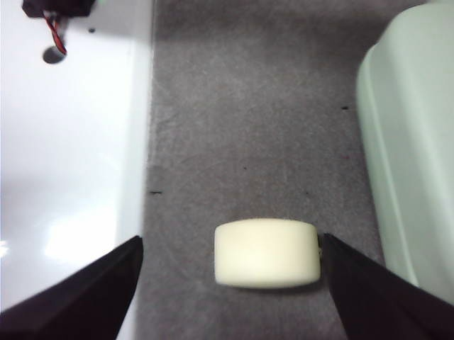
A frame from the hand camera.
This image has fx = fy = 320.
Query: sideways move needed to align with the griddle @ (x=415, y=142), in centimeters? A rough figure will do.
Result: Right: 8cm
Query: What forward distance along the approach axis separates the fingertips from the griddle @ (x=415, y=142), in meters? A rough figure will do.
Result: 0.04m
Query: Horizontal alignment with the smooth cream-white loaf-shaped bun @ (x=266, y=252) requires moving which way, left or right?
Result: Right
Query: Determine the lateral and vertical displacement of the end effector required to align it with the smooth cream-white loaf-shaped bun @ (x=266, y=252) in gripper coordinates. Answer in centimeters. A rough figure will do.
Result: Right: 2cm and down: 3cm
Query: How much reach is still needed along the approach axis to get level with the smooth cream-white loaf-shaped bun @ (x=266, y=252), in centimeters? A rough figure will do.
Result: 4cm
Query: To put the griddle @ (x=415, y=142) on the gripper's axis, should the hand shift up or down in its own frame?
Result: Up
